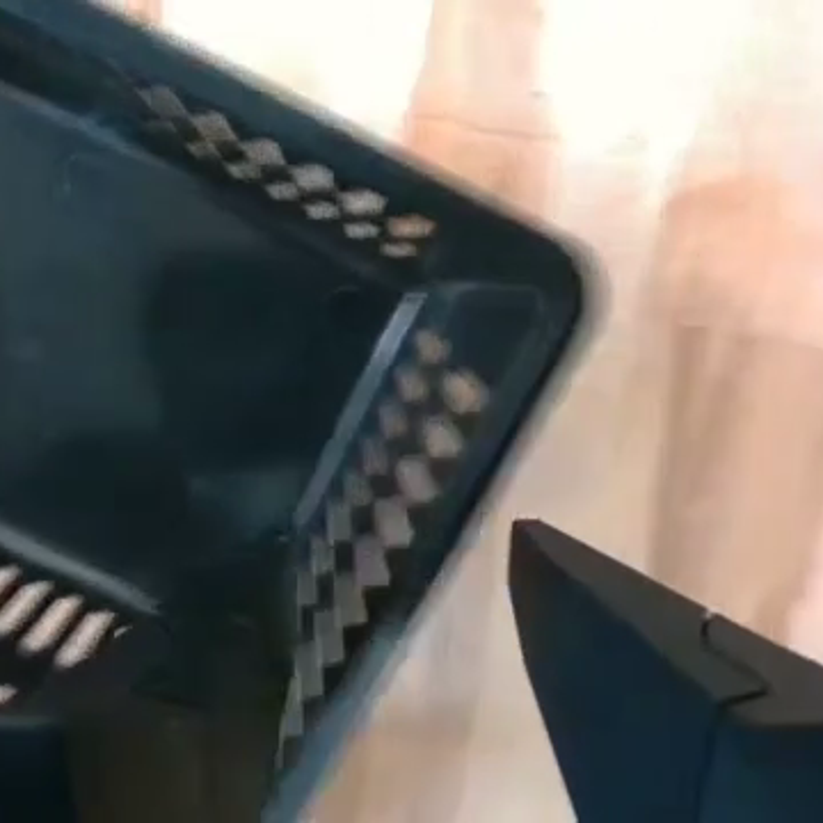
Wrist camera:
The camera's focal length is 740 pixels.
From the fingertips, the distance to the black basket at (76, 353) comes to 7 cm.
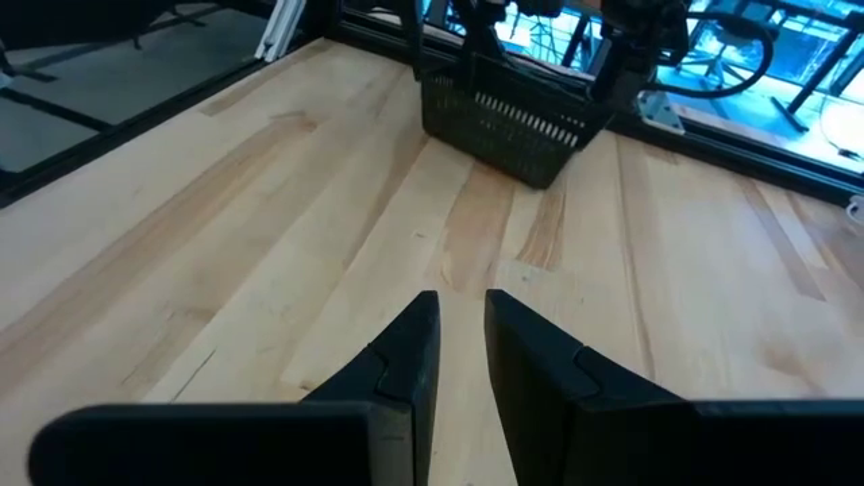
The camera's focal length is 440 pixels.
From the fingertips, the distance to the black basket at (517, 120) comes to 29 cm.
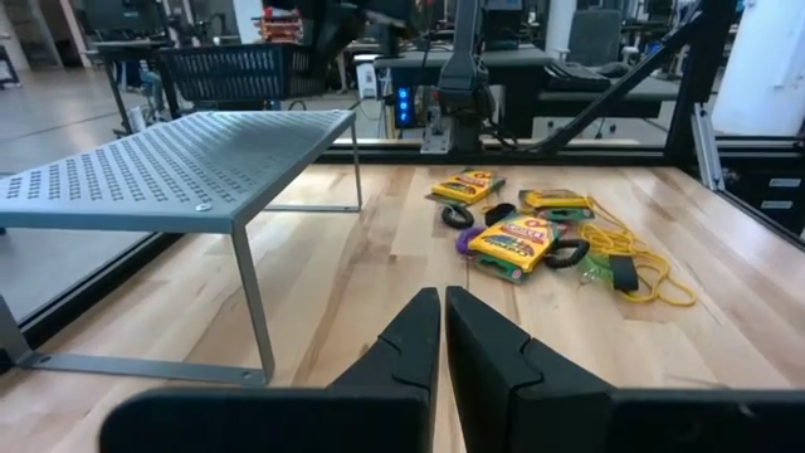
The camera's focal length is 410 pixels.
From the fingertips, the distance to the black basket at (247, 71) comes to 37 cm.
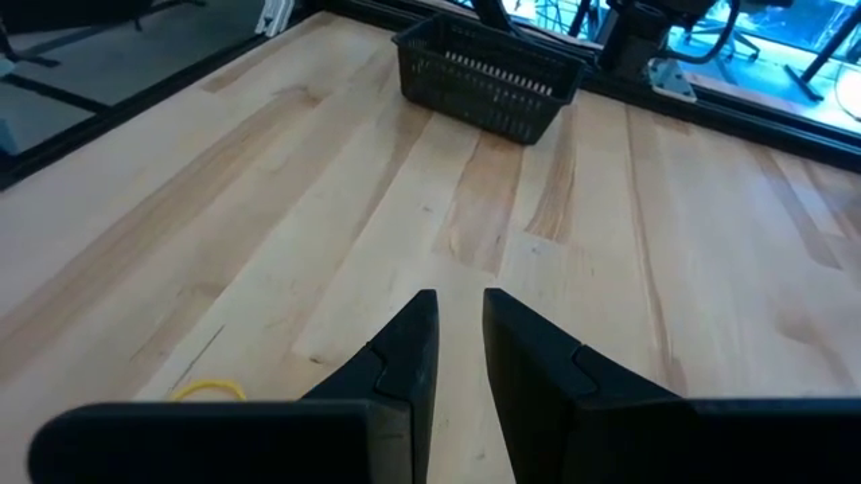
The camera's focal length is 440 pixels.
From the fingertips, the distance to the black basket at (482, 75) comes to 29 cm.
